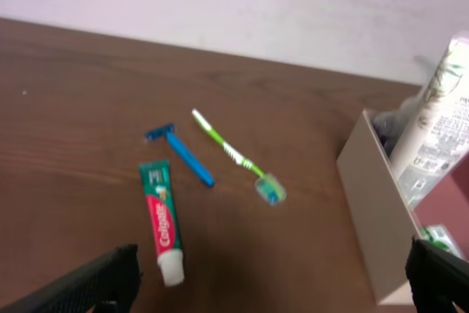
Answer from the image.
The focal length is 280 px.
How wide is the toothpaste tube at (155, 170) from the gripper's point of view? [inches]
approx. 0.9 in
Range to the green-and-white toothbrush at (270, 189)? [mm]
approx. 326 mm
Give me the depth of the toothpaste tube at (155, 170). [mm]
approx. 316 mm
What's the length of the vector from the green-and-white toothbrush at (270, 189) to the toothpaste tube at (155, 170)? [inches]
approx. 5.2 in
